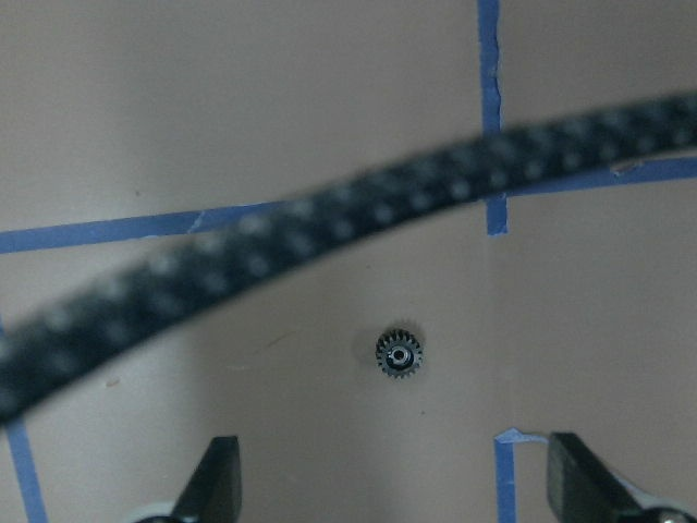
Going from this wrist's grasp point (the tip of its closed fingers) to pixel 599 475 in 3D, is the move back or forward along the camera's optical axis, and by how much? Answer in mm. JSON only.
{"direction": "back", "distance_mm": 42}

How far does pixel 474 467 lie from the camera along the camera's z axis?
0.26 metres

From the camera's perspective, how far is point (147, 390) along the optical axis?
247 mm

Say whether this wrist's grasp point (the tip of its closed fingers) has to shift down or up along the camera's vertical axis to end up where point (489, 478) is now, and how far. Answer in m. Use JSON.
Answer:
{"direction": "down", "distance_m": 0.055}

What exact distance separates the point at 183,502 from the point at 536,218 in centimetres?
19.4

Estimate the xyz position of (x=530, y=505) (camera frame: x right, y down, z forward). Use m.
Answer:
(0.096, 0.129, 0.269)

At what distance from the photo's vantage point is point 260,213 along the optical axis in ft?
0.77

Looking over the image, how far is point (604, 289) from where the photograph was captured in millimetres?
248

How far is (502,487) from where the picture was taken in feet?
0.87

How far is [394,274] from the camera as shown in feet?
0.79

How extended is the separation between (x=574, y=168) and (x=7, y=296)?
272 millimetres

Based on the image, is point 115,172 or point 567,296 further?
point 567,296

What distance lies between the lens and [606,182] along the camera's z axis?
0.783 ft

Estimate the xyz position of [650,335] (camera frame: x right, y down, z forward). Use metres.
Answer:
(0.151, 0.036, 0.254)

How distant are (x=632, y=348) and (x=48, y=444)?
0.30 metres

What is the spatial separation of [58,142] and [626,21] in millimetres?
260

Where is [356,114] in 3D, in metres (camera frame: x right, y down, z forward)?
(0.002, -0.067, 0.228)

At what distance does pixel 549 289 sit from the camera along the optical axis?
247 mm

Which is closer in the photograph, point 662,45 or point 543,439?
point 662,45

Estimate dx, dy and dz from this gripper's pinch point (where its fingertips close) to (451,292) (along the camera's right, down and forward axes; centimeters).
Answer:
(3.6, -4.3, 8.5)

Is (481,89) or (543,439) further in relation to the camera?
(543,439)

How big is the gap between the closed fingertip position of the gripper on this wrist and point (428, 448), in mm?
110

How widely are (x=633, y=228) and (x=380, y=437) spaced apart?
161mm

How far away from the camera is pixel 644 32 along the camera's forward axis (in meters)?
0.23

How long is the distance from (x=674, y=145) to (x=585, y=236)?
2.30 inches
